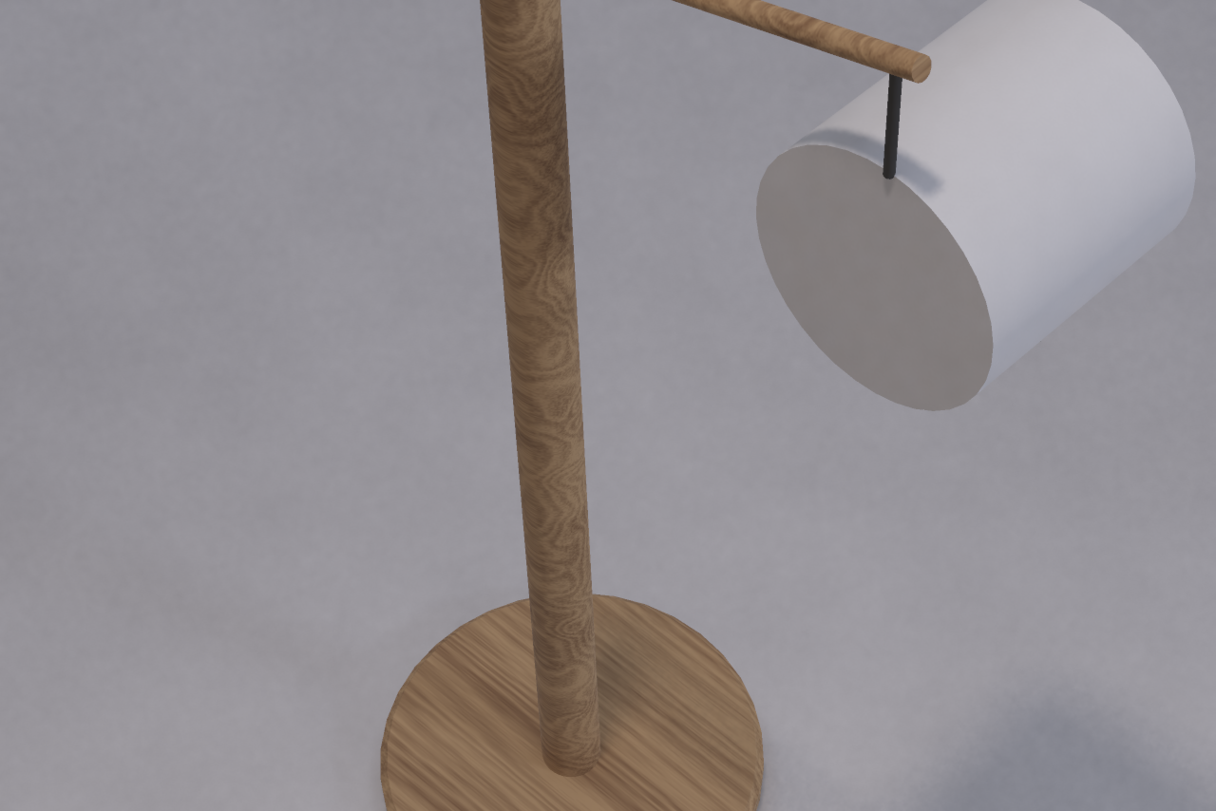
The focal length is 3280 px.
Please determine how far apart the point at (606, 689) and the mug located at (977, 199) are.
Approximately 0.5 meters

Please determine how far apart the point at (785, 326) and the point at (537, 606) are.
Approximately 0.3 meters

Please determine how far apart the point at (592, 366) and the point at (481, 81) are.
Approximately 0.2 meters

